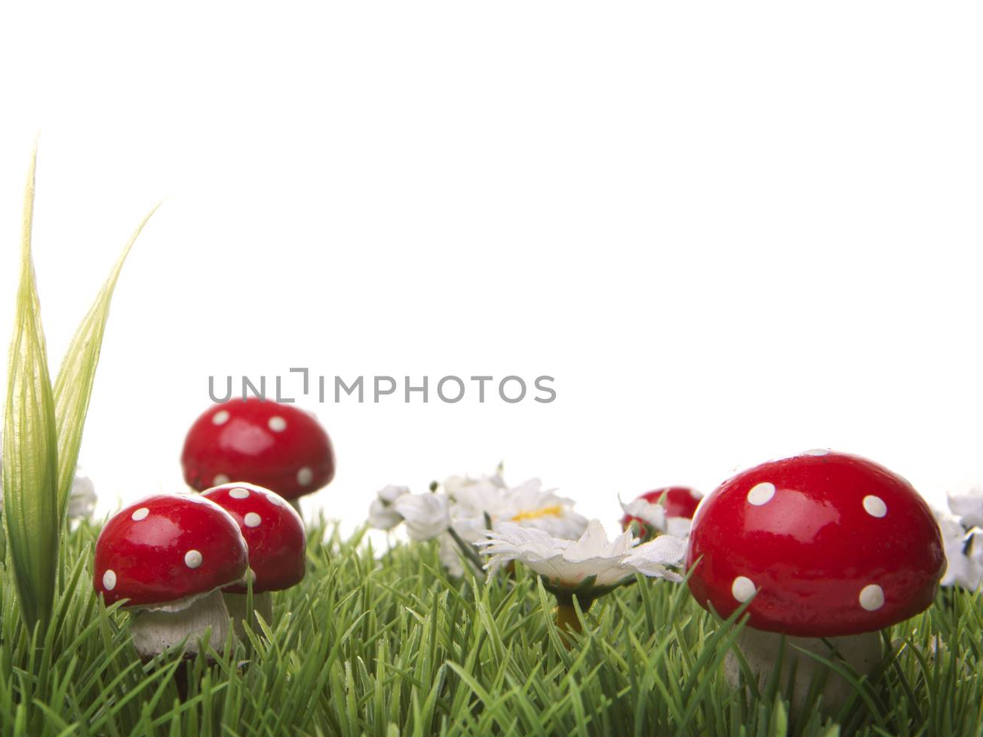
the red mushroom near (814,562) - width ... 35 mm
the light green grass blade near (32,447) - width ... 8 mm
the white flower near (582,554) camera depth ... 251 mm
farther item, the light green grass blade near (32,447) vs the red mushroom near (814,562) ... the light green grass blade
